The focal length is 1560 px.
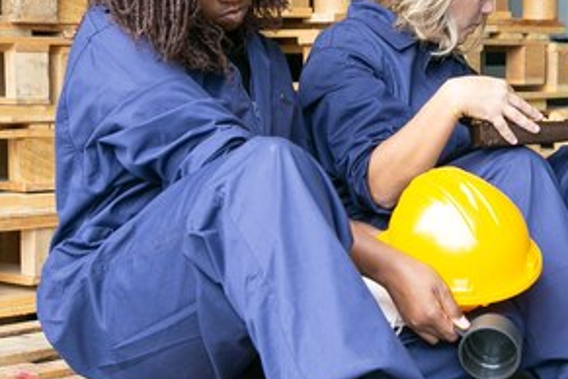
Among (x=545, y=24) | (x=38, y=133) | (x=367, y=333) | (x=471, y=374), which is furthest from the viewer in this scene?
(x=545, y=24)

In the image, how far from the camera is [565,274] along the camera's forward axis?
345 cm

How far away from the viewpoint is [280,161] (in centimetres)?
291

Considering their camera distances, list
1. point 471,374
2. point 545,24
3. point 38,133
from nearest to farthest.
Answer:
1. point 471,374
2. point 38,133
3. point 545,24

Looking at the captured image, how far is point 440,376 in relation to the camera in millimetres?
3315

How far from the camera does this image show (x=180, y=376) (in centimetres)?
341

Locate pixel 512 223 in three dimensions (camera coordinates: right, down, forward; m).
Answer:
(0.47, 0.07, 3.22)

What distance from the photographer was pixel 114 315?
3.29 meters

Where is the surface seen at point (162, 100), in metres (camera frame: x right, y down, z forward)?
(-0.25, -0.18, 3.20)

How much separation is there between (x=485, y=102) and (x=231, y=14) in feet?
1.95

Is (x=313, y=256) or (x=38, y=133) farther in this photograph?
(x=38, y=133)

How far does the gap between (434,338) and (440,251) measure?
0.19 meters

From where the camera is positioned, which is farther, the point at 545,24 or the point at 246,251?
the point at 545,24

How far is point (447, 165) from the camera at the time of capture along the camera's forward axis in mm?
3703

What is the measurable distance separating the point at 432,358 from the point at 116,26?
0.98 meters

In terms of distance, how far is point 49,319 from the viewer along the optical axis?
136 inches

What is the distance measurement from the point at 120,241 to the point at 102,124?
0.25 metres

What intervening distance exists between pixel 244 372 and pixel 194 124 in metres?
0.70

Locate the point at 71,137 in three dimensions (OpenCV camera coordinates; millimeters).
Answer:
(-459, -112, 3417)

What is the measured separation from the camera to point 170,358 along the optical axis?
3.32 meters

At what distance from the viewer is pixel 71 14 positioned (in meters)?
4.89

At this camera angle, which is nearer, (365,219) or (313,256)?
(313,256)

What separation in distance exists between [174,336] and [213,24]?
691 mm
